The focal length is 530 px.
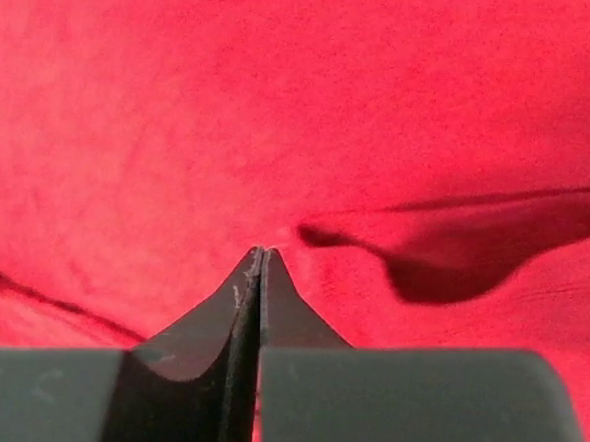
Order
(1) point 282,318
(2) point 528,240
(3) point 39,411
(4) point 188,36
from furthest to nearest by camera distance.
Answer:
(4) point 188,36, (2) point 528,240, (1) point 282,318, (3) point 39,411

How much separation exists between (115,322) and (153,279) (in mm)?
45

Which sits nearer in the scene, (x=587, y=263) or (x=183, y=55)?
(x=587, y=263)

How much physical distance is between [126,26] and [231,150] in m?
0.07

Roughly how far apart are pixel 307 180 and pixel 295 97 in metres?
0.03

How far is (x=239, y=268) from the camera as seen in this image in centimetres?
12.9

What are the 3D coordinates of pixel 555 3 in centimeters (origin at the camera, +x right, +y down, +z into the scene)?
(7.8, -6.5, 15.4)

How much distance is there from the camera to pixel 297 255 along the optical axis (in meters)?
0.23

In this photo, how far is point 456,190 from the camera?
188 mm

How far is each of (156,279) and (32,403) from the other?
242 mm

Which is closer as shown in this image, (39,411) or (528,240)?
(39,411)

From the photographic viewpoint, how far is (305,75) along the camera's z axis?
194 mm

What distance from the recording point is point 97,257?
27.9 cm

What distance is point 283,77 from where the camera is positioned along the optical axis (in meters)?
0.20

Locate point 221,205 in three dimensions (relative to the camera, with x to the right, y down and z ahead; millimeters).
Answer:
(-32, -7, 233)

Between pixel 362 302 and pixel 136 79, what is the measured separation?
0.448ft

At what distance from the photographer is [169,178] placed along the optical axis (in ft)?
0.78

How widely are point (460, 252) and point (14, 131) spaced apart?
22.9 centimetres

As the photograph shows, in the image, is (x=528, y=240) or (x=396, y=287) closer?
(x=528, y=240)

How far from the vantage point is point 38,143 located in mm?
266

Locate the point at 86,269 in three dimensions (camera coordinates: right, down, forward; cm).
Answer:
(-11.4, 2.7, 28.6)

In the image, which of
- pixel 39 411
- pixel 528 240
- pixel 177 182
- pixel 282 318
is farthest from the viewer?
pixel 177 182

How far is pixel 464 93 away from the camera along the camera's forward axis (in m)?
0.17
